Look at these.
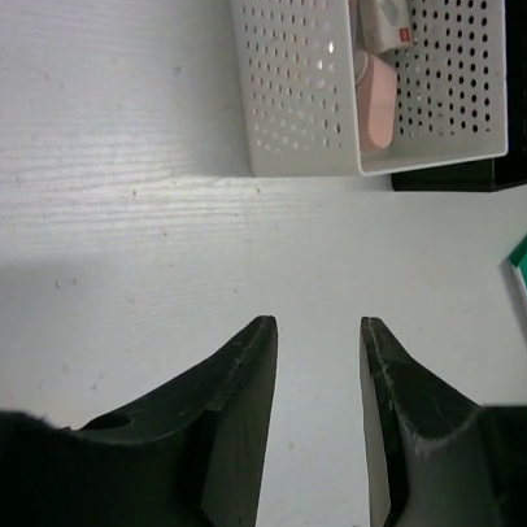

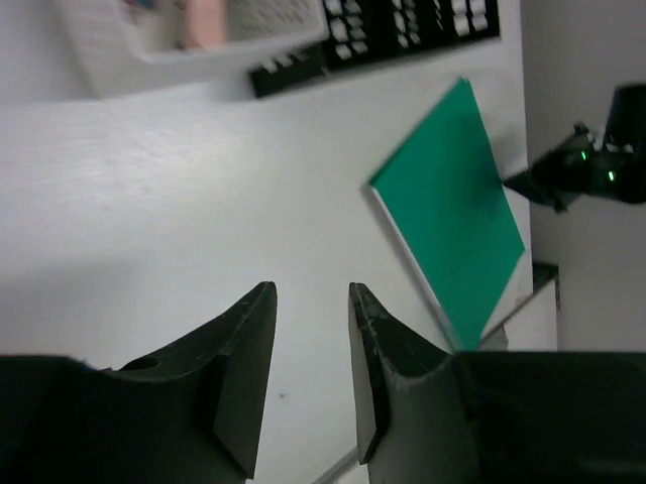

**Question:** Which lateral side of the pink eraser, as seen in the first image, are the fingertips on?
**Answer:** left

